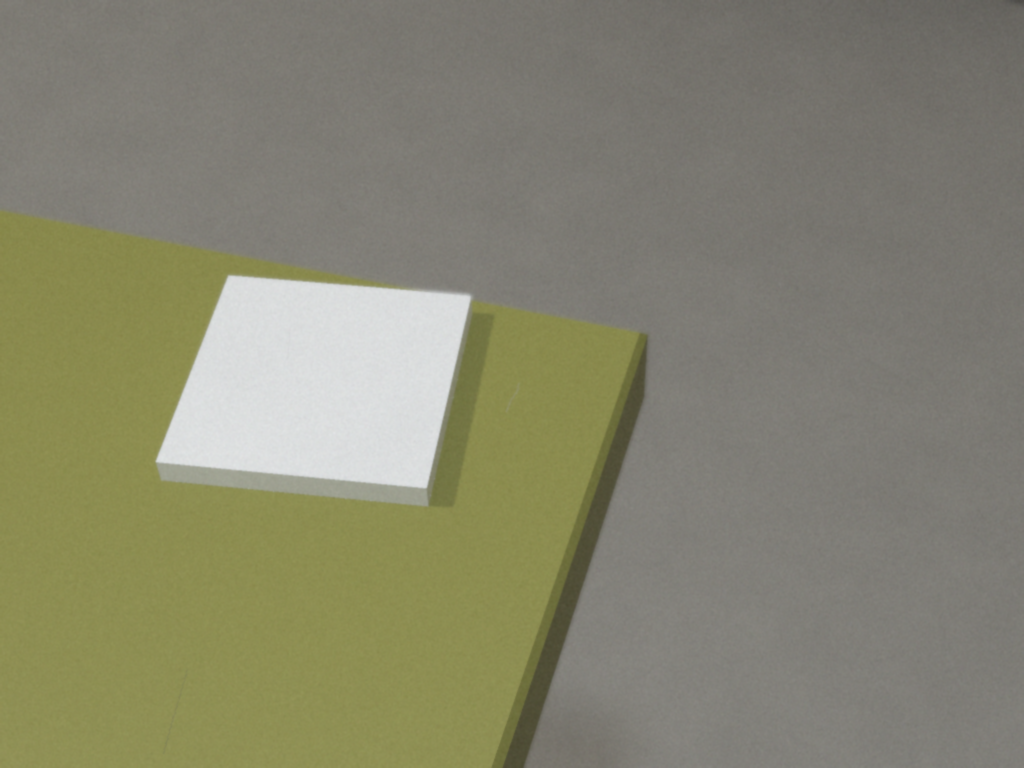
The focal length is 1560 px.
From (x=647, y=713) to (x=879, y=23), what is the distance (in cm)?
87.4

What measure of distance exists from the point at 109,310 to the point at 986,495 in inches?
35.52

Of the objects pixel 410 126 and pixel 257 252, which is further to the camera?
pixel 410 126

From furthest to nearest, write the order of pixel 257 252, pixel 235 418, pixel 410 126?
pixel 410 126
pixel 257 252
pixel 235 418

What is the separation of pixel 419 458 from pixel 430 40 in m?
1.297

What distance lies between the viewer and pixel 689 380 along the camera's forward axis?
128.7 cm

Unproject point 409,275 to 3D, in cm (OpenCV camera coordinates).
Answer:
(-9.1, -9.6, 138.2)

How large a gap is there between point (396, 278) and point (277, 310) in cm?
95.6

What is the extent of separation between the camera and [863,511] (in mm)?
1189

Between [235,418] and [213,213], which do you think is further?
[213,213]

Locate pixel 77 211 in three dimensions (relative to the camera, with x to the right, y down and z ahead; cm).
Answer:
(-40.6, -16.1, 145.3)

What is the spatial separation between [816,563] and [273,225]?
595mm

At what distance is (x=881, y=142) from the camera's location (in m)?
1.496

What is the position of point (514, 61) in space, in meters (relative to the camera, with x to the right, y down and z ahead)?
(0.003, -0.332, 1.600)

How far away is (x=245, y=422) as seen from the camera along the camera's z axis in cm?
40.0

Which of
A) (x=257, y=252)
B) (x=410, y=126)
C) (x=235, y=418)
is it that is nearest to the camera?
(x=235, y=418)

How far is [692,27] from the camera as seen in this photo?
163.5 centimetres

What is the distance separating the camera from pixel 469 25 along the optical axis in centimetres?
164.7

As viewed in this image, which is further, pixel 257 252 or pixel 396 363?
pixel 257 252

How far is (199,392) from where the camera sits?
407mm

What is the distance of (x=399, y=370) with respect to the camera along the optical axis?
411 millimetres

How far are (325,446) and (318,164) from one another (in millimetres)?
1131

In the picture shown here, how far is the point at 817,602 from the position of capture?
1.133m
